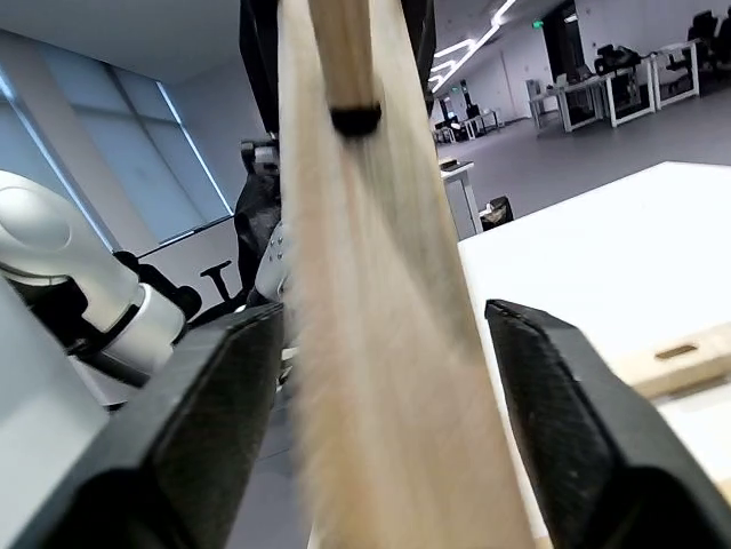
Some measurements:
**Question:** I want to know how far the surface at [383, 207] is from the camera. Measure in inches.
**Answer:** Close to 4.0 inches.

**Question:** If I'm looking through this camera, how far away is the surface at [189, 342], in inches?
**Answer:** Roughly 2.8 inches from the viewpoint.

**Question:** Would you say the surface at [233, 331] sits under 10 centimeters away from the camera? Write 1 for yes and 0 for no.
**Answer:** 1

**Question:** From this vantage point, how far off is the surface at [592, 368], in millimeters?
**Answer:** About 62 millimeters from the camera.

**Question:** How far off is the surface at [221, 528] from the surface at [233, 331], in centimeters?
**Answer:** Somewhere around 3.8 centimeters.

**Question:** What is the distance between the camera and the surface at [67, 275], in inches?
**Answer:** That's 10.1 inches.

